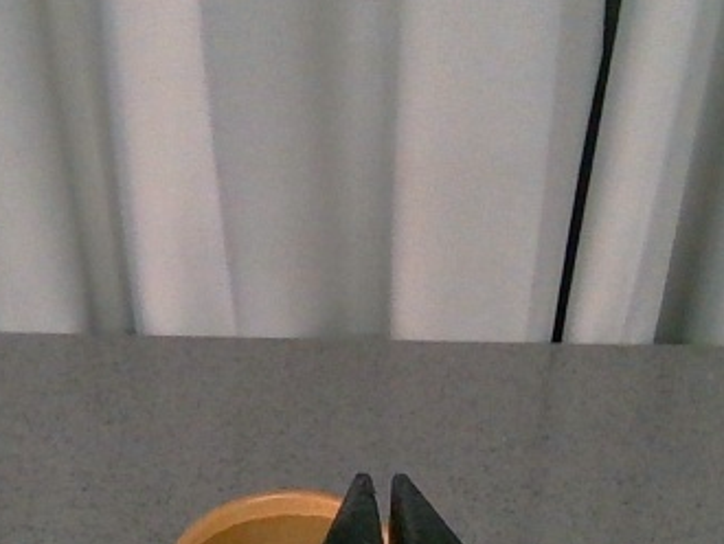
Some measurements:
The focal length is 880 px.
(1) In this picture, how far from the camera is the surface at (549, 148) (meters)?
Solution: 0.574 meters
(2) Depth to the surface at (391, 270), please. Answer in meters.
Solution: 0.631 meters
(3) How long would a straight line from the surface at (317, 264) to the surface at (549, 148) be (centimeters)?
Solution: 18.0 centimeters
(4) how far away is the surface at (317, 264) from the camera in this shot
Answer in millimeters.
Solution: 636 millimeters
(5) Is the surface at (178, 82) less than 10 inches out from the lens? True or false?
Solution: False
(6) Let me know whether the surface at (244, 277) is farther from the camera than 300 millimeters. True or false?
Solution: True
